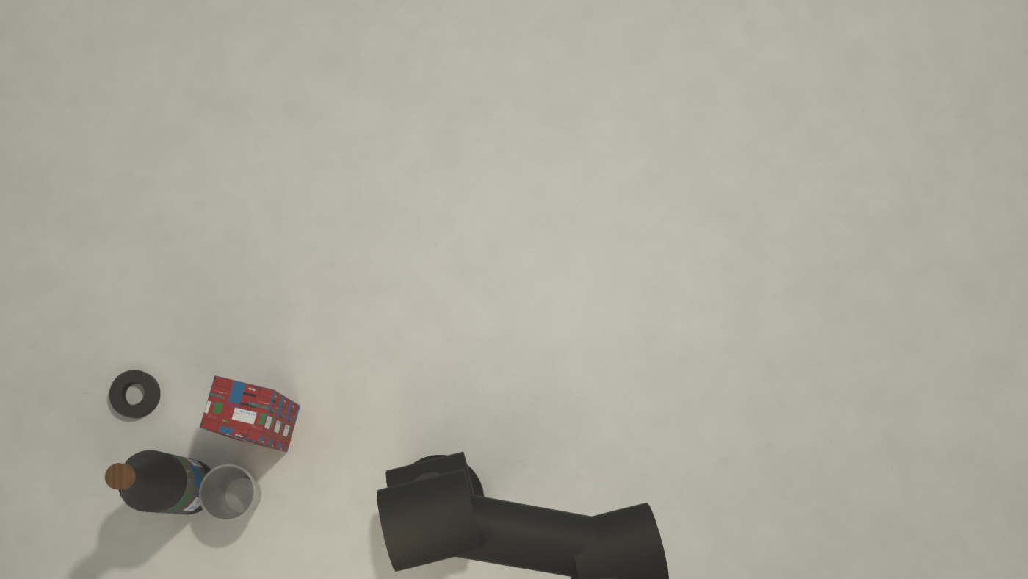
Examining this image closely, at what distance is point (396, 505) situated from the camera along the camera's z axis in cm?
130.6

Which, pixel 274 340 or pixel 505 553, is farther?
pixel 274 340

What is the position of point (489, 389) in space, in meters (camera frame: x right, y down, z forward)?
(-0.035, 0.142, 1.677)

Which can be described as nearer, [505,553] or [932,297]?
[505,553]

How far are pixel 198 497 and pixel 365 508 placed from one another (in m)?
0.225

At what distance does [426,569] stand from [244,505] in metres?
0.268

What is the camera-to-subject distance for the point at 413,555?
4.280 feet

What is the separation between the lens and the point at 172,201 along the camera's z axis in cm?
173.4

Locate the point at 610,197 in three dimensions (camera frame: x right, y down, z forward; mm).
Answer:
(141, -135, 1735)

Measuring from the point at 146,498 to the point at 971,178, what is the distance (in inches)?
48.40

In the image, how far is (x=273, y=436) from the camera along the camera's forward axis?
1.548 m

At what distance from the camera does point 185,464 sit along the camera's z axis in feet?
5.008

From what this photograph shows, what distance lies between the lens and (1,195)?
173.7 cm

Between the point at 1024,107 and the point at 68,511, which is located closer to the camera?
the point at 68,511

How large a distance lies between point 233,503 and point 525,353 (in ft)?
1.500

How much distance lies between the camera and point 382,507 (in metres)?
1.306

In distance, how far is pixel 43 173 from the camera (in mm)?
1744
